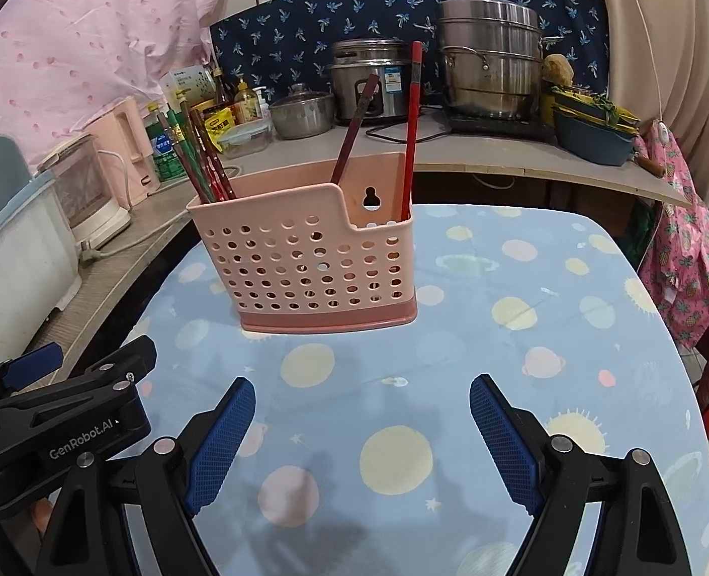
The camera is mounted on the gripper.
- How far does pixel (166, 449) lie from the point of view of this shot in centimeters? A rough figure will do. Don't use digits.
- Six centimetres.
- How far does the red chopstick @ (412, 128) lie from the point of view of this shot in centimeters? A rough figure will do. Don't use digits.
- Twenty-two centimetres.
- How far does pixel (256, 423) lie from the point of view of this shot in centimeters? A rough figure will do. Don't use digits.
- Twenty-three centimetres.
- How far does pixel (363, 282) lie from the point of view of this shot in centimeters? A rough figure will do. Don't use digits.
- Twenty-six centimetres.
